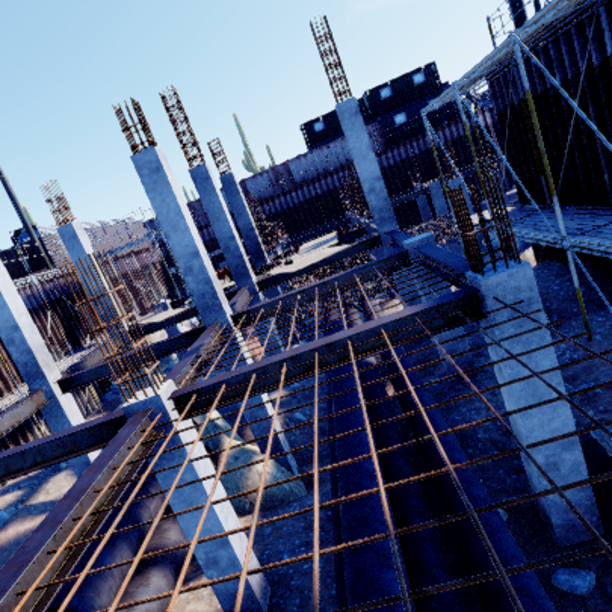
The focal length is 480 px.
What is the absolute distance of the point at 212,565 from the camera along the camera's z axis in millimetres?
7043

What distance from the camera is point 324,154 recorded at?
1631 inches

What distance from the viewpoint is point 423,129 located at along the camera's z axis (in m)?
40.9

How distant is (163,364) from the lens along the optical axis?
23.6 m

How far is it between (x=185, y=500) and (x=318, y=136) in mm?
43267

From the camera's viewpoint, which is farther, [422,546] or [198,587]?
[422,546]

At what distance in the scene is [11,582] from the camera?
339 cm

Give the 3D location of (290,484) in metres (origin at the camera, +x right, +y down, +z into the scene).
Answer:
(-0.40, 4.38, 11.65)

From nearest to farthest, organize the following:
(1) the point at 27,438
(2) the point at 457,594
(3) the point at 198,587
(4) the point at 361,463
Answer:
(3) the point at 198,587, (2) the point at 457,594, (4) the point at 361,463, (1) the point at 27,438

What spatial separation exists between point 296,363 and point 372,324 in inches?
45.3

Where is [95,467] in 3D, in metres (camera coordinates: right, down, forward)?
(-2.32, 1.77, 5.07)

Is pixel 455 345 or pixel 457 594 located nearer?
pixel 457 594

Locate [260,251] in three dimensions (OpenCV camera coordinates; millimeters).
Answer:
(-2029, -2340, 21050)

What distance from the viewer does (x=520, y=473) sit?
26.7ft

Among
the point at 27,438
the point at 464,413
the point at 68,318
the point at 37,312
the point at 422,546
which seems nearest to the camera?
the point at 422,546

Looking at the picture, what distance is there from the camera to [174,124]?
15.6 meters

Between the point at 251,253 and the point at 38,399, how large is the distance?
1137 cm

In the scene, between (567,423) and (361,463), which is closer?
(567,423)

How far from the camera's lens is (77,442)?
22.8ft

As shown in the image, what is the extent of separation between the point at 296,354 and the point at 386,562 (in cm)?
268

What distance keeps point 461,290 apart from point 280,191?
37.2 meters

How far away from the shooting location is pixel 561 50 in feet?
37.4

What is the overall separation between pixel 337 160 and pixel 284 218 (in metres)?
6.70
